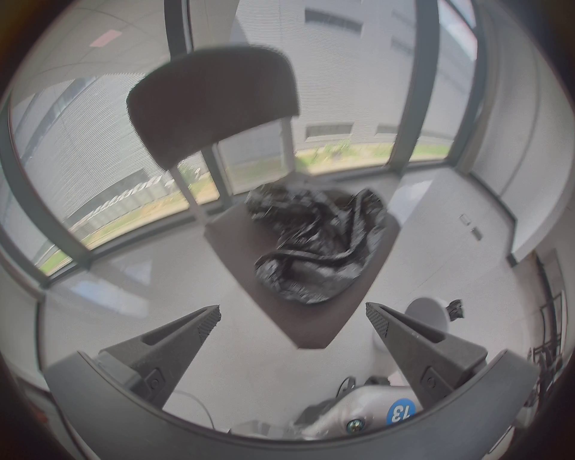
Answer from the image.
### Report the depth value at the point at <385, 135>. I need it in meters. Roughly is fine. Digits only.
1.07

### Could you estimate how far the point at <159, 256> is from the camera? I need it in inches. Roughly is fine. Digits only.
29

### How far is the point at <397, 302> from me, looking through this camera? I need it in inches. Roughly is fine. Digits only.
24

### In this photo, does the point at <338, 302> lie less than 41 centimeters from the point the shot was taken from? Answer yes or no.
Yes

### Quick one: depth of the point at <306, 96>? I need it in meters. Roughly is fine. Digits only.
0.69

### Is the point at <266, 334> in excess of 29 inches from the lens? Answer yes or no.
No

